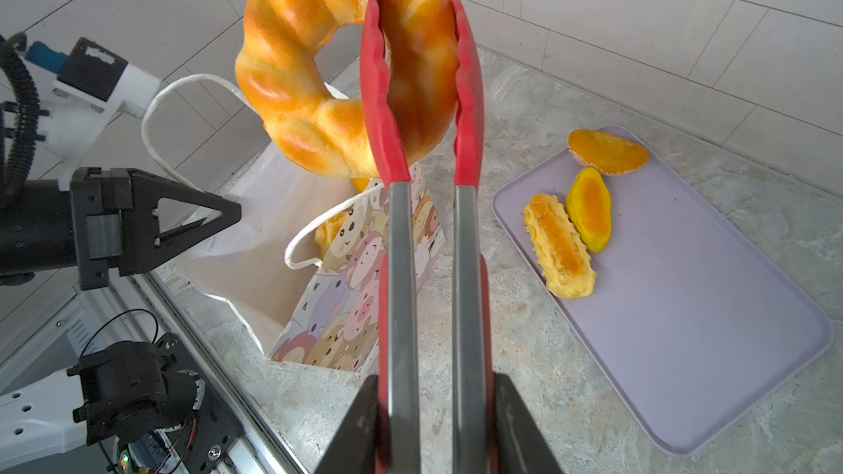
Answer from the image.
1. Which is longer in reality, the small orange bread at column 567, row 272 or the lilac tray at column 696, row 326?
the lilac tray
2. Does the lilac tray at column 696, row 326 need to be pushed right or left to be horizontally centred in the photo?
left
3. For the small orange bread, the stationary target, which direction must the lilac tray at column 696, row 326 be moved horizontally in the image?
left
